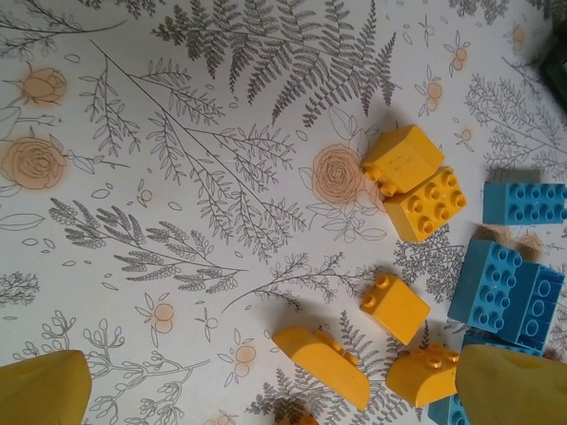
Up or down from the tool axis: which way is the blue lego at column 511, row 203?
down

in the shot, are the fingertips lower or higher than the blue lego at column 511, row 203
lower

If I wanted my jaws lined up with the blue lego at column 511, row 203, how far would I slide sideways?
right by 179 millimeters

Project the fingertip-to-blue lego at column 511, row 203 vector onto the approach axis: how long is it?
approximately 184 millimeters

